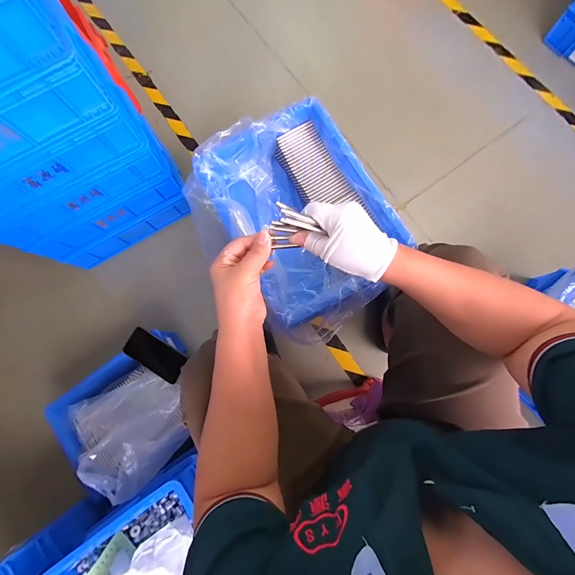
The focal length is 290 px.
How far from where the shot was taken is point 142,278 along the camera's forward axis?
3.012 ft

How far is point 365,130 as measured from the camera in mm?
1526

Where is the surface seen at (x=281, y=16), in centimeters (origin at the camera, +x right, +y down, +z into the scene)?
(-3.4, -141.9, 151.2)

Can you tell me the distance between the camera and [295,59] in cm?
161.7

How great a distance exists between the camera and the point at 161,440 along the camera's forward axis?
0.626 meters

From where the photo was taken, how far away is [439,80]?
1.142 metres

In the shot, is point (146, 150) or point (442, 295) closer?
point (442, 295)

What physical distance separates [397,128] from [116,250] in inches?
52.73

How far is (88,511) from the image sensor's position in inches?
26.63

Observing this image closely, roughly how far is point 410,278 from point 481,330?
112mm

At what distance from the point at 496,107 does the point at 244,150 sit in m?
0.974

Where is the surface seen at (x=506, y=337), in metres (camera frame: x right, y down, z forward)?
(0.255, 0.059, 0.336)

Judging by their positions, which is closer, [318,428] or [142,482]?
[318,428]

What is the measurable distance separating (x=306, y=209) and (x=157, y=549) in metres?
0.577

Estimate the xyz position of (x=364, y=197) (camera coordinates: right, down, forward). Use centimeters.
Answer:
(16.3, -19.1, 60.9)

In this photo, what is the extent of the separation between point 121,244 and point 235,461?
782 millimetres

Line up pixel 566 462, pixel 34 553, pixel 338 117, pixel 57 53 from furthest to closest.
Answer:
pixel 338 117, pixel 34 553, pixel 57 53, pixel 566 462

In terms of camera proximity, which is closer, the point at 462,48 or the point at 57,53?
the point at 57,53

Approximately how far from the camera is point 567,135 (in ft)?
2.932

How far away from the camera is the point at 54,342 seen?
0.756 meters

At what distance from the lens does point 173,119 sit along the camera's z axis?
3.203ft

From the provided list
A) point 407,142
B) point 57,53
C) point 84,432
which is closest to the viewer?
point 57,53

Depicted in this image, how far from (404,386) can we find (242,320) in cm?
32.1
